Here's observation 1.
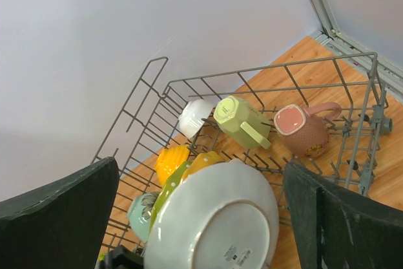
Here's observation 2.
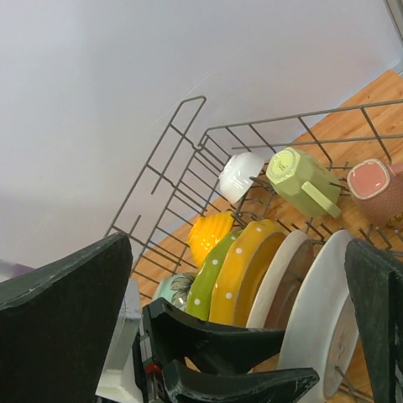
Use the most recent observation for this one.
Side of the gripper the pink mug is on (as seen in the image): right
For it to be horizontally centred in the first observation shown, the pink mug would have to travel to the left.
